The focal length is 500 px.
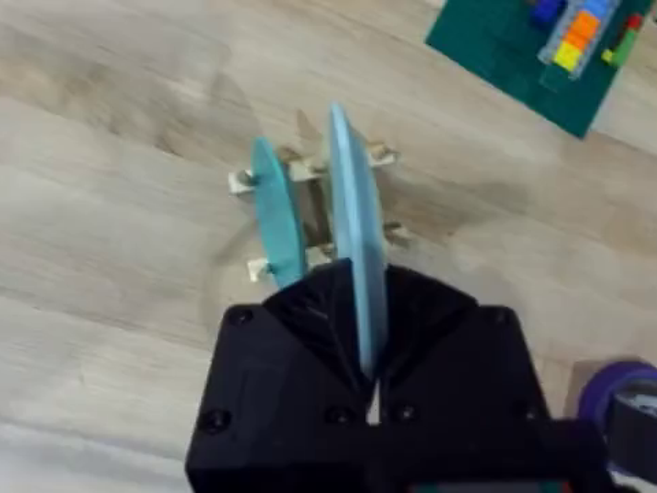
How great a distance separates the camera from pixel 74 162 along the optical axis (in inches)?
14.94

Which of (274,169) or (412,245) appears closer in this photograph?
(274,169)

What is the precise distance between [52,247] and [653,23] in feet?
1.73

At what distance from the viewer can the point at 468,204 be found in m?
0.41

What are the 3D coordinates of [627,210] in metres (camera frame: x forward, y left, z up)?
(0.428, -0.267, 0.032)

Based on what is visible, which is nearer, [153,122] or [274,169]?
[274,169]

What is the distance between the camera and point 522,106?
412 millimetres

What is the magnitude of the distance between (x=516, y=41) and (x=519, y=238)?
0.17m

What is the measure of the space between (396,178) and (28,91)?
0.28 m

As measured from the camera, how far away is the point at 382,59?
39.7 centimetres

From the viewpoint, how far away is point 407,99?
15.79 inches

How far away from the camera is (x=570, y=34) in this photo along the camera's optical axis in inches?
13.36

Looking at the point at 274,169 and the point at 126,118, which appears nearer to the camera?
the point at 274,169

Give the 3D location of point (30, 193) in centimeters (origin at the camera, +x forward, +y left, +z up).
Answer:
(37.8, 21.4, 3.8)

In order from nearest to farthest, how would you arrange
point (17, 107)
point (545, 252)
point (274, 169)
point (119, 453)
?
point (274, 169) → point (17, 107) → point (119, 453) → point (545, 252)

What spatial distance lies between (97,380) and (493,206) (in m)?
0.34

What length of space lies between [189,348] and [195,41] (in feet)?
0.77

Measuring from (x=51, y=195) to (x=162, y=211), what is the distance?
0.08 meters

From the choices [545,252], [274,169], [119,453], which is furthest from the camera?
[545,252]

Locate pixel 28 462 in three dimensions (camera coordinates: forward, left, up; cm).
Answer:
(39.0, 22.1, -16.0)

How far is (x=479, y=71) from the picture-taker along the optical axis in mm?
404

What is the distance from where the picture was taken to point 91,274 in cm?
38.6

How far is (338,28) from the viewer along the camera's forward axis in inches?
15.42
